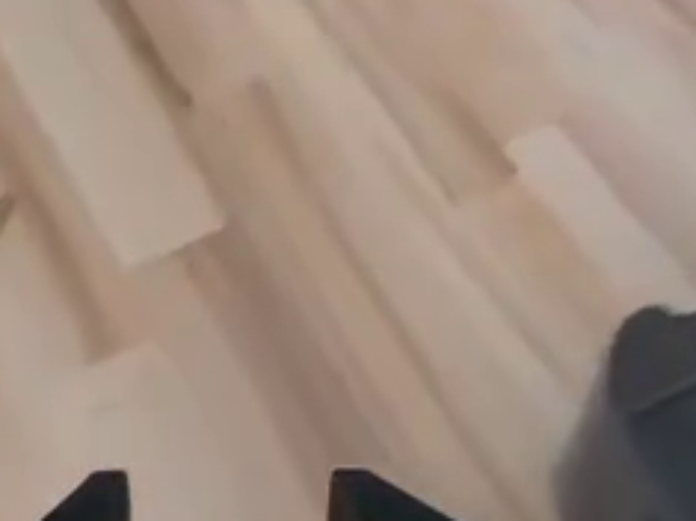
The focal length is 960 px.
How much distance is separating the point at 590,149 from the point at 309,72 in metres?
0.103

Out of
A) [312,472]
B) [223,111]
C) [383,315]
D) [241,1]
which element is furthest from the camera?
[241,1]

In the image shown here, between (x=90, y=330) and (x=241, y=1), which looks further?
(x=241, y=1)

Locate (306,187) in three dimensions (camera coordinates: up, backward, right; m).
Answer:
(0.025, -0.343, -0.016)

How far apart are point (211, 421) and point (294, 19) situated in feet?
0.548

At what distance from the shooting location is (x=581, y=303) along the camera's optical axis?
327 mm

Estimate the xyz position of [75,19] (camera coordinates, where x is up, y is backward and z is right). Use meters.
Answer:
(0.096, -0.378, -0.109)

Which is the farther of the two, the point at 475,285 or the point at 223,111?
the point at 223,111

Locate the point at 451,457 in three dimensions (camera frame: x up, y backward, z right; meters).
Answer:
(-0.060, -0.298, 0.030)

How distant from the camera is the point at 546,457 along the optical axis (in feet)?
0.986

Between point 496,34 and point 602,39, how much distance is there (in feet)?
0.123

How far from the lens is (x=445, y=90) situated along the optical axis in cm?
36.7

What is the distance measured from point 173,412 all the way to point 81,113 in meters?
0.126

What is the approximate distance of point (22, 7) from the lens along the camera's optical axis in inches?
14.94

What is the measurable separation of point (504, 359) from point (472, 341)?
0.011 m

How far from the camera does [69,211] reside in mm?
334

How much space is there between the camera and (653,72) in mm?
375

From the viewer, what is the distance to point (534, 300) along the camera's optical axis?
327 millimetres

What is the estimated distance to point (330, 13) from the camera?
384 millimetres

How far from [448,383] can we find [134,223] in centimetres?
11.9

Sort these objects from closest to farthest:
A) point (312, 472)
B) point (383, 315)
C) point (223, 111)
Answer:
point (312, 472)
point (383, 315)
point (223, 111)

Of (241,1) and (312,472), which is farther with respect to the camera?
(241,1)

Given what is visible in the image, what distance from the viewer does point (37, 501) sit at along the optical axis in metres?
0.281
